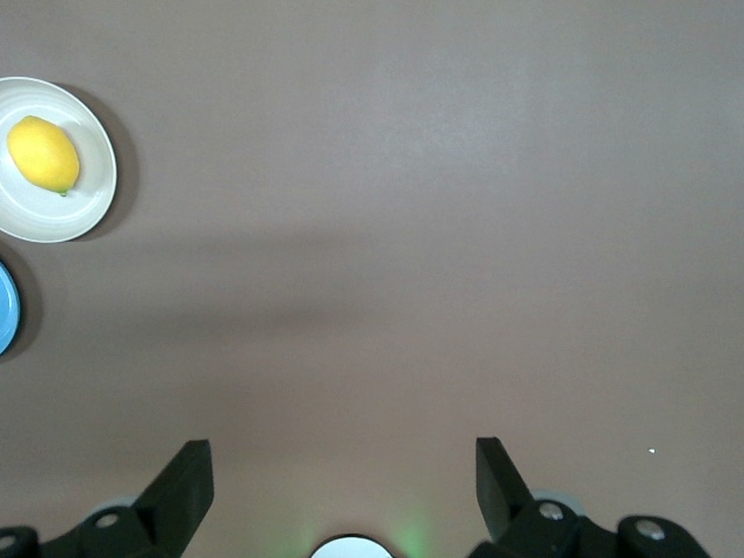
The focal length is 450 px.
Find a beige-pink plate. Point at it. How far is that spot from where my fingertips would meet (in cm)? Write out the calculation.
Where the fingertips would meet: pixel (345, 444), depth ≈ 16.4 cm
Beige-pink plate: pixel (91, 195), depth ≈ 58.0 cm
Ahead = object depth - fingertip depth = 58.0 - 16.4 = 41.6 cm
Right of the fingertips ≈ -35.8 cm
Down from the fingertips ≈ -17.0 cm
Distance = √(ahead² + right² + down²) = √(41.6² + (-35.8)² + (-17.0)²) = 57.5 cm
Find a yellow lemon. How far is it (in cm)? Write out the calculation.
Position in the image: (44, 154)
Edge pixels: (24, 176), (66, 134)
Span in pixels = √((66 - 24)² + (176 - 134)²) = 59 px
Real span ≈ 6.8 cm
Distance = focal length · real span / span in pixels = 450 · 6.8 / 59 = 51.9 cm
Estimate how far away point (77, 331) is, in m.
0.634
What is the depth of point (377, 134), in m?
0.578
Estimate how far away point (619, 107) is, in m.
0.575
